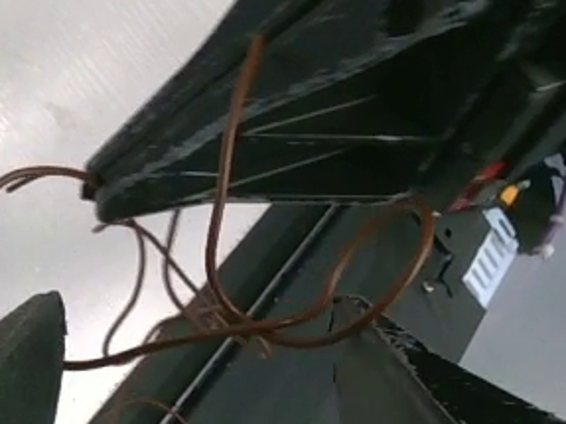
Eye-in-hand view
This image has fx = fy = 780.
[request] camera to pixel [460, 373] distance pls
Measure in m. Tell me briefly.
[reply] Pixel [460, 373] sits about 0.102 m away.
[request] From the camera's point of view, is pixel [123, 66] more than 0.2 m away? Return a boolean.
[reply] true
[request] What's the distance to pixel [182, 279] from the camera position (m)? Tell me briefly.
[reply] It's about 0.402 m away.
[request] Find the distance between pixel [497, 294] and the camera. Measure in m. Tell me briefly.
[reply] Depth: 0.556 m.
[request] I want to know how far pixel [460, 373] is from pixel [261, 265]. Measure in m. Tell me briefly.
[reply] About 0.342 m.
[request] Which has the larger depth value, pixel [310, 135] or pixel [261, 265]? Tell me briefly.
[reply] Pixel [261, 265], by depth.
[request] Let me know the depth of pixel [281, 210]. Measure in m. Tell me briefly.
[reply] Approximately 0.459 m.
